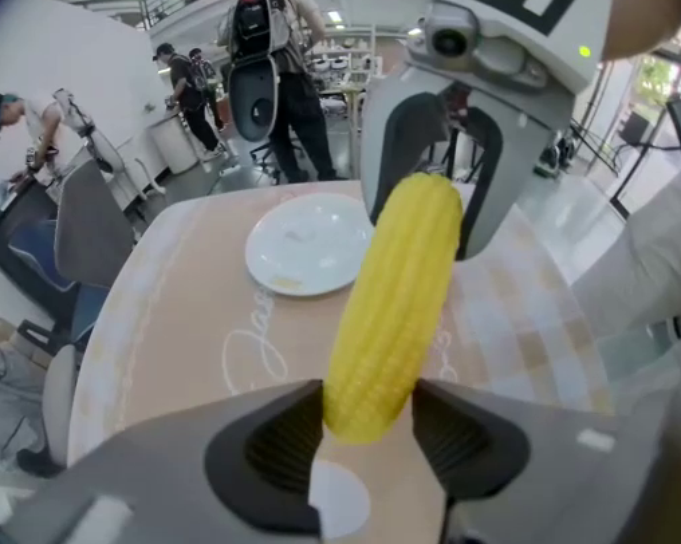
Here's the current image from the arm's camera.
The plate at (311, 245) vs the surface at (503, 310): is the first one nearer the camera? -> nope
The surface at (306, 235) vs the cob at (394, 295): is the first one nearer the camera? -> nope
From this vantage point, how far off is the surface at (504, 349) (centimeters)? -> 13.4cm
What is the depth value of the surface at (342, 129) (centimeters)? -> 245.2cm
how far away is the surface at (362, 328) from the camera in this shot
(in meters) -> 0.082m
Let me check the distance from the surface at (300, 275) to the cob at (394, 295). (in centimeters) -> 13.3cm
